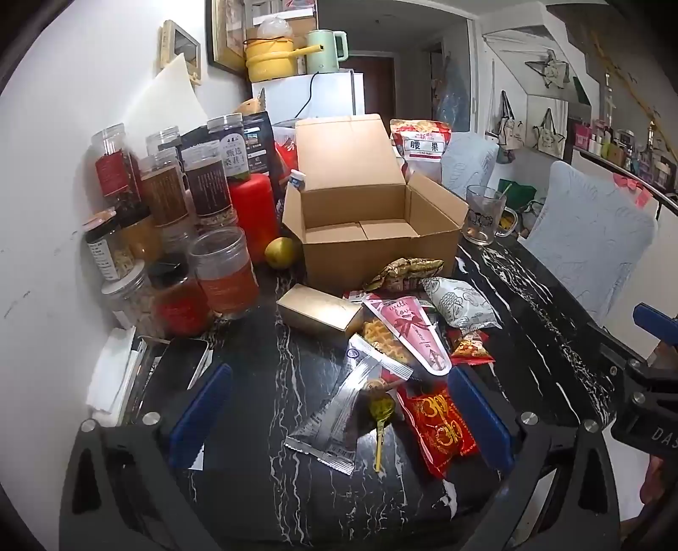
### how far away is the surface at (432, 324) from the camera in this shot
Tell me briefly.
Looks like 30.0 cm.

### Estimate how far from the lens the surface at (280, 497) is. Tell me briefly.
Roughly 16.9 cm from the viewpoint.

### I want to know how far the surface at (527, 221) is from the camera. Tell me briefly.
167.9 cm.

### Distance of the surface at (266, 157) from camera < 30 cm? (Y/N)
N

